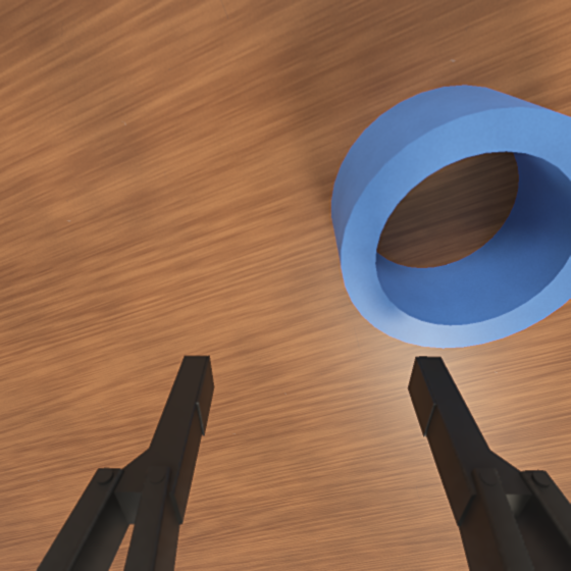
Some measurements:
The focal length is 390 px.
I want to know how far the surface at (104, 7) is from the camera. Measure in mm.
The depth is 149 millimetres.
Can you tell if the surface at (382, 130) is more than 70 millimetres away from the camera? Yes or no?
yes
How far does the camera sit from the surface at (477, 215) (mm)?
Its depth is about 194 millimetres.
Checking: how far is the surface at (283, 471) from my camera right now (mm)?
It's 328 millimetres away.
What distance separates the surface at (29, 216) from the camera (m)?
Around 0.199 metres.
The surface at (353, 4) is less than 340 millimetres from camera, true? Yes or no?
yes
